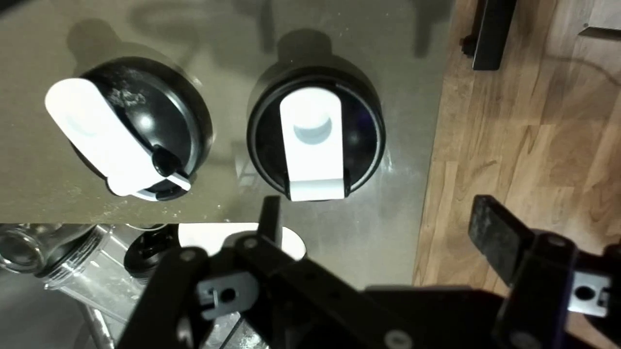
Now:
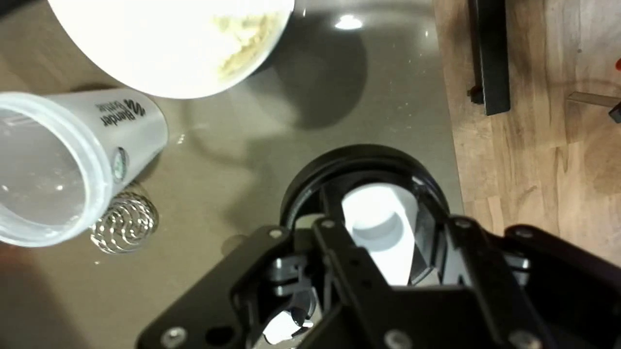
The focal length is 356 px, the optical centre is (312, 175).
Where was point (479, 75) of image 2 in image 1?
[478, 23]
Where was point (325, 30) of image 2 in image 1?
out of view
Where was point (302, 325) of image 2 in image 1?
[176, 182]
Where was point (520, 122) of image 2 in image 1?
[503, 89]
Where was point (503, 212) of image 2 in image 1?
[457, 180]
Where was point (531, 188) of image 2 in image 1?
[491, 162]
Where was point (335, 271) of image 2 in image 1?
on the gripper
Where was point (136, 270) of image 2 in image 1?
out of view
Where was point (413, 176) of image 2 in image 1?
moved
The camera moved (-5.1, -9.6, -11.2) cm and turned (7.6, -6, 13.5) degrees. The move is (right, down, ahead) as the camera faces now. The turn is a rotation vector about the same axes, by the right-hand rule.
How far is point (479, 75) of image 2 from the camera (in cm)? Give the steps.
Match in image 1: (478, 23)
Lens distortion: small
Without the rotation = (478, 23) rotated by (-7.6, 6, -13.5) degrees = (480, 32)
Disparity in y = 32 - 75 = -43 px
Pixels from centre = 32 - 175 = -143 px
Depth = (focal length * move down - pixels from centre * move ahead) / disparity = (356 * (-9.6) - (-143) * (-11.2)) / (-43) = (-3417.6 - 1601.6) / (-43) = -5019.2 / (-43) = 116.7 cm
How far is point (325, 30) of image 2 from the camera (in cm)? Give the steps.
Match in image 1: out of view, so can't triangulate
Depth: about 29.5 cm
